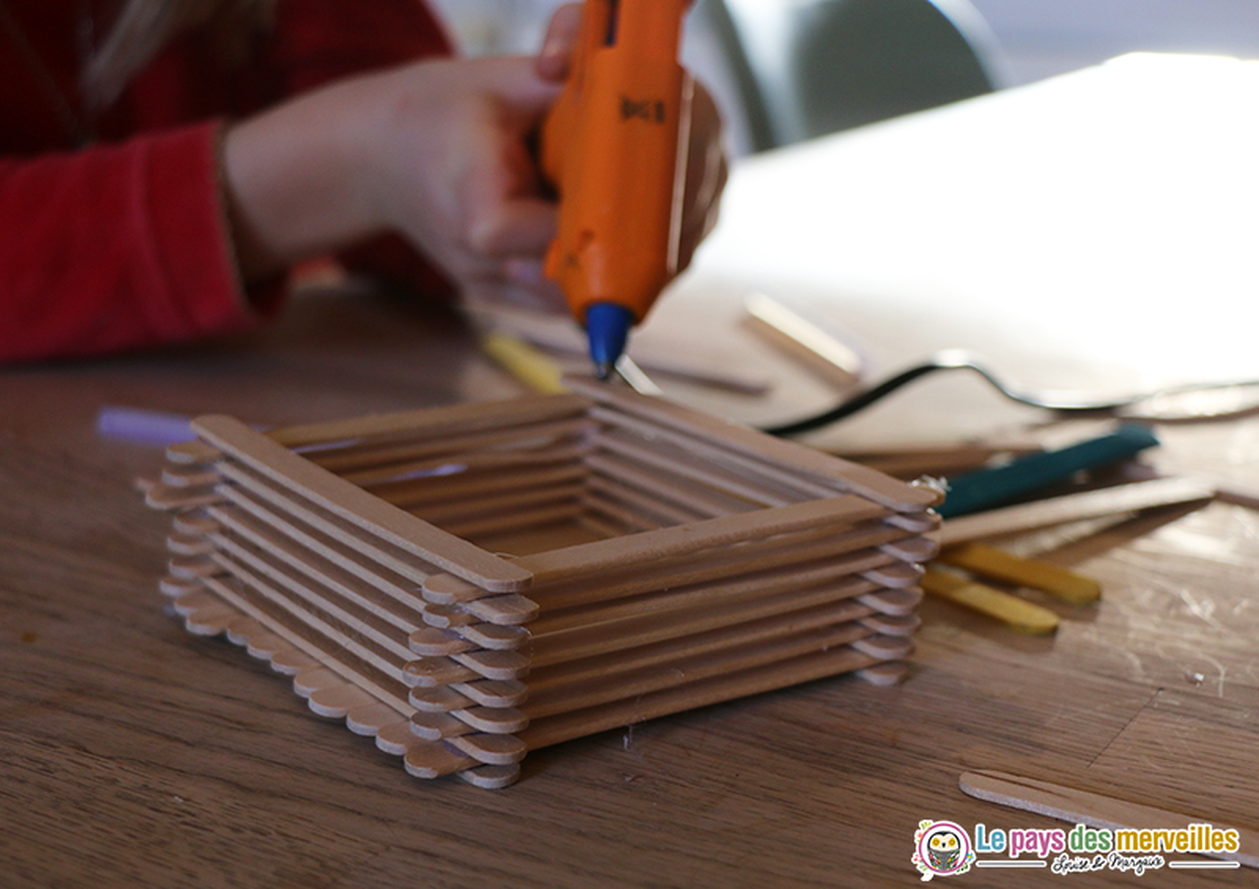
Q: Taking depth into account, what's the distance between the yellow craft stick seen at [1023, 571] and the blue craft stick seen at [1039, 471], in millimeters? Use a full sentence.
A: Taking depth into account, the yellow craft stick seen at [1023, 571] and the blue craft stick seen at [1039, 471] are 46 mm apart.
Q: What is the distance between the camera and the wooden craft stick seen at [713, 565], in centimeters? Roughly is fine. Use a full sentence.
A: Seen from the camera, the wooden craft stick seen at [713, 565] lies at a depth of 32 cm.
